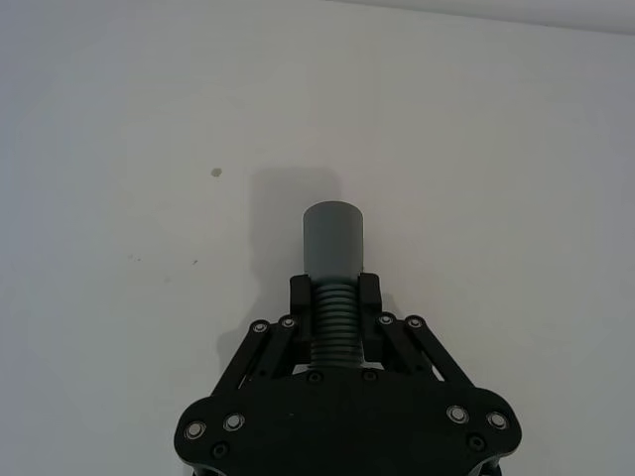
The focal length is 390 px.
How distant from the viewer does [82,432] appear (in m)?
0.161

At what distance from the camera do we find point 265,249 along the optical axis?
192mm

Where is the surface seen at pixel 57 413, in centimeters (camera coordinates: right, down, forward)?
(-11.2, 7.5, 16.4)

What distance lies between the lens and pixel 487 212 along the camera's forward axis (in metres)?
0.209

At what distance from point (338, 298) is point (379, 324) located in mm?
22

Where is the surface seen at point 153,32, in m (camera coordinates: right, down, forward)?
(-0.109, -0.135, 0.254)

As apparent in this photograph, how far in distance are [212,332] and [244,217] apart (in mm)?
59

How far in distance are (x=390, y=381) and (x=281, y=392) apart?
0.033 meters

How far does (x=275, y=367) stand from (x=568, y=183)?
0.624ft

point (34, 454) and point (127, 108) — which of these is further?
point (127, 108)

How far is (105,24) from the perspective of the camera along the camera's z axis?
0.257 meters

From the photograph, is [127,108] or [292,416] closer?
[292,416]

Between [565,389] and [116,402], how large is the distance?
7.72 inches

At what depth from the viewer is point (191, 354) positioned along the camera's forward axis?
0.172 metres

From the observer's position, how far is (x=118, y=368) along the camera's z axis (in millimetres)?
171

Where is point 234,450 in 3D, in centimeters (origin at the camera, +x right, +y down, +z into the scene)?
(-2.1, 5.4, 9.8)

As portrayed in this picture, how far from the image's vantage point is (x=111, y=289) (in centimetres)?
18.7

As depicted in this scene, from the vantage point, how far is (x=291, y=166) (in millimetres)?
213

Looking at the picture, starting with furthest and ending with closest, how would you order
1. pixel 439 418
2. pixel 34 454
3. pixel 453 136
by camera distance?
pixel 453 136
pixel 34 454
pixel 439 418

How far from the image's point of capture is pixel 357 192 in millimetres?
211

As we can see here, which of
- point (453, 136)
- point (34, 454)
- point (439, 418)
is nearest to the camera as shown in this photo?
point (439, 418)

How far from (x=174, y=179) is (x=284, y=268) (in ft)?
0.264

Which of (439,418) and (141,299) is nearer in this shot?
(439,418)
